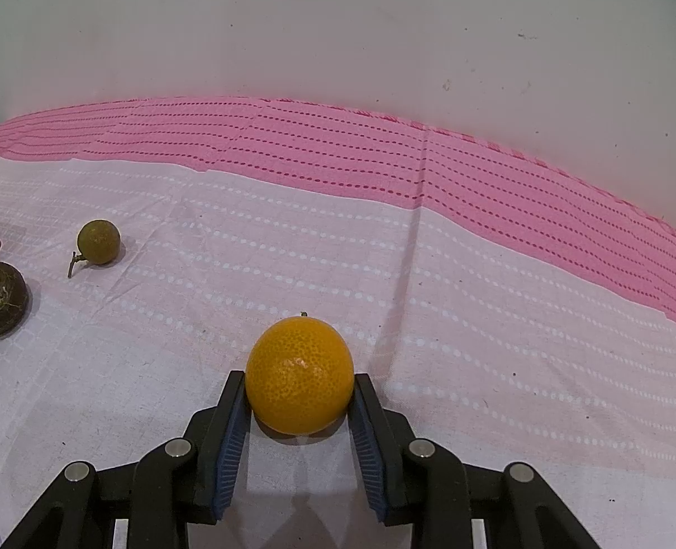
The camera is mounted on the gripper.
Looking at this photo, what's the depth of point [455, 152]? I need it in inches. No need to be exact. Answer in a sentence.
Point [455, 152] appears at a camera distance of 11 in.

What's the range from the camera to point [396, 153]? I need it in inches. No need to be exact. Answer in a sentence.
As far as I can tell, point [396, 153] is 10 in from the camera.

distance camera point [167, 249]
I need it in inches. No need to be exact. Answer in a sentence.
From the lens, point [167, 249] is about 7 in away.

What is the direct line distance between point [337, 397] and point [455, 152]? I need it in inches. No need to be exact. Tell me briefly.
Straight-line distance, point [337, 397] to point [455, 152]: 10 in.

Estimate the camera's range to point [347, 83]. I need it in inches. No need to be exact. Answer in a sentence.
Looking through the camera, point [347, 83] is about 12 in away.

As seen in the photo, which lies farther from the camera: point [566, 343] or point [337, 397]? Answer in a sentence.
Measured from the camera, the farther of point [566, 343] and point [337, 397] is point [566, 343].

